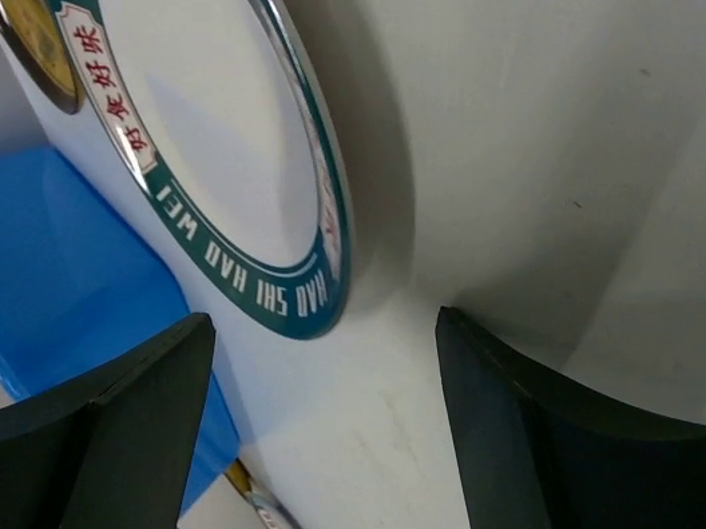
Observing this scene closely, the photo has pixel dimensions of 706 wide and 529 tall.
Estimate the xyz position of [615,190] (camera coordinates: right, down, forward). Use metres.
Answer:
(0.046, -0.013, 0.092)

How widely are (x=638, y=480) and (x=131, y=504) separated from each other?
79mm

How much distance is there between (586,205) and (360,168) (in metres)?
0.064

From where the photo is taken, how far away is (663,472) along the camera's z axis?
0.047 meters

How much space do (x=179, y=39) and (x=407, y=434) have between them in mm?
173

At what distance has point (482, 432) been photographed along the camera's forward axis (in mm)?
102

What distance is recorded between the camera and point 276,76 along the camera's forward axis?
14.5cm

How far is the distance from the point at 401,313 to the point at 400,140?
6.3 cm

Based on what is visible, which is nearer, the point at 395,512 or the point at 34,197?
the point at 395,512

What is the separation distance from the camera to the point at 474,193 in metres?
0.118

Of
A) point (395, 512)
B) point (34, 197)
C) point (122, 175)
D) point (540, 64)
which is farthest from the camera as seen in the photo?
point (34, 197)

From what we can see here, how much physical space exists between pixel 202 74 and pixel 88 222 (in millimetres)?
289

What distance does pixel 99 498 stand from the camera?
0.079 meters

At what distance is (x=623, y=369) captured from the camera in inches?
4.45

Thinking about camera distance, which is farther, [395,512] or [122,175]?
[122,175]

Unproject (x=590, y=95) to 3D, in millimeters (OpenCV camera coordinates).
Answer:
(39, -28, 86)

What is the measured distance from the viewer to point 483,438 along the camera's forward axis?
101 mm

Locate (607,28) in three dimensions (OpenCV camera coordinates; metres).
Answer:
(0.038, -0.036, 0.079)

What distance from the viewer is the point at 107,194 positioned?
0.421 m

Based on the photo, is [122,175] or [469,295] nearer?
[469,295]

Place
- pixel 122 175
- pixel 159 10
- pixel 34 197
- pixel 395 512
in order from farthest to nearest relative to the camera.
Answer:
pixel 34 197, pixel 122 175, pixel 395 512, pixel 159 10

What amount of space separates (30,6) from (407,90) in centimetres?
26.2

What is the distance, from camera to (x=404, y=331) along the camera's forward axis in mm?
175
